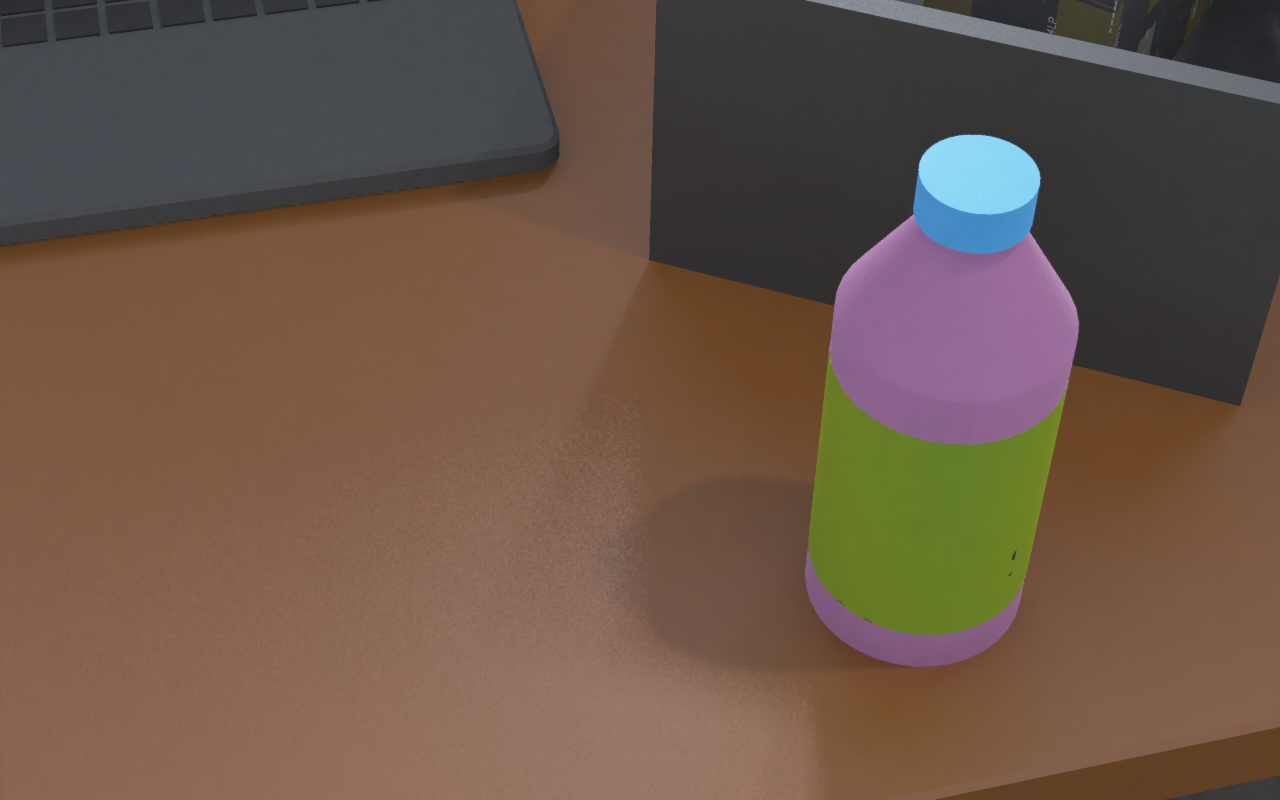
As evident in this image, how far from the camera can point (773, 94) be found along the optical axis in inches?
27.91

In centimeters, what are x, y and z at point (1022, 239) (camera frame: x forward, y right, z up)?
(57.0, 9.5, 4.0)

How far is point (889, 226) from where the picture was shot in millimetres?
731

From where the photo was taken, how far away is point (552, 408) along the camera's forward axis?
0.728m

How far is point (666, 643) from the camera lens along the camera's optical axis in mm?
665

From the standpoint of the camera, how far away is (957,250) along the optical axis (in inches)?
22.32

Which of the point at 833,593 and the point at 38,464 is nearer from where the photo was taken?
the point at 833,593

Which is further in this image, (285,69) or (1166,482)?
(285,69)

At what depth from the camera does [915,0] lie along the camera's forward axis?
875 millimetres

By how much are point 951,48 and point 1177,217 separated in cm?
8.7

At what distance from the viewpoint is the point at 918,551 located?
624 mm

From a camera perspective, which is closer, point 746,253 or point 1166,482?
point 1166,482

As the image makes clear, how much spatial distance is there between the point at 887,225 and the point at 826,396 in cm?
12.5

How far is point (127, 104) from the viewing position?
0.810 metres

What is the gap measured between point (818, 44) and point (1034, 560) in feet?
0.552

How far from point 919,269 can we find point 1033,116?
12.6cm

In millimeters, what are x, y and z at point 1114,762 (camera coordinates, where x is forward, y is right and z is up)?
(642, 133, -101)
